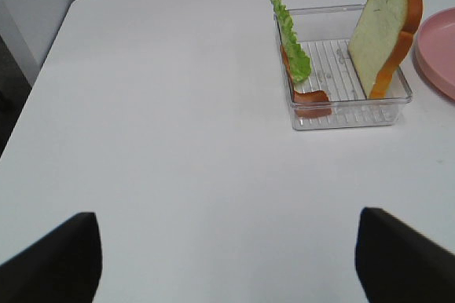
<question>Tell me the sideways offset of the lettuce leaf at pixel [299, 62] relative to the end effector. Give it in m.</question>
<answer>Close to 0.101 meters to the right.</answer>
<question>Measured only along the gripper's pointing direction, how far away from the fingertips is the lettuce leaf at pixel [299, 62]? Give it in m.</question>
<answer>Estimated 0.409 meters.</answer>
